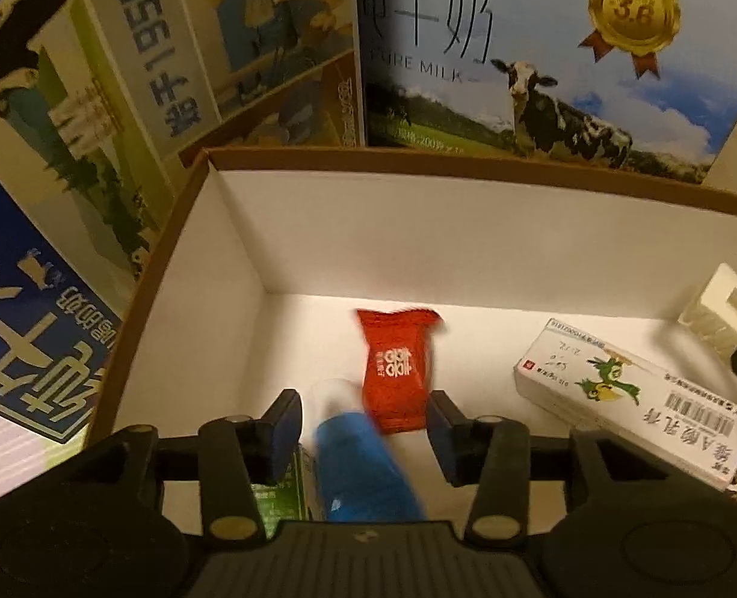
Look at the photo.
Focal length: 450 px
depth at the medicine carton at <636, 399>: 0.180 m
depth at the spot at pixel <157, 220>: 0.192 m
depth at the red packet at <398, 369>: 0.219 m
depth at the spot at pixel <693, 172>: 0.195 m
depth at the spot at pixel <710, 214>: 0.160 m
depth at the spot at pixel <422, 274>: 0.238 m
